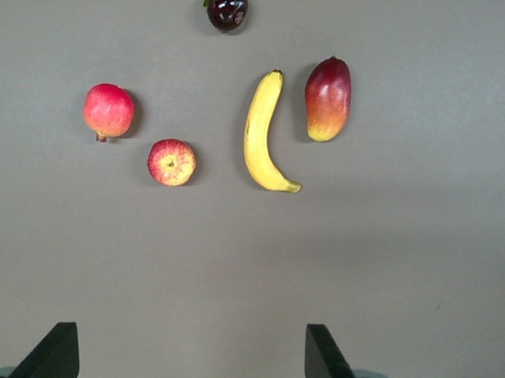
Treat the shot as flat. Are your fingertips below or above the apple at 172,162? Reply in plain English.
The fingertips appear below the apple at 172,162 in the shot.
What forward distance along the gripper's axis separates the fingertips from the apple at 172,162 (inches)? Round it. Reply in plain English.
Counting only the direction the gripper points, the apple at 172,162 is ahead of the jaw tips by 17in.
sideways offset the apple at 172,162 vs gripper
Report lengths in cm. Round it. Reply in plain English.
The left-right offset of the apple at 172,162 with respect to the end effector is 6cm left.
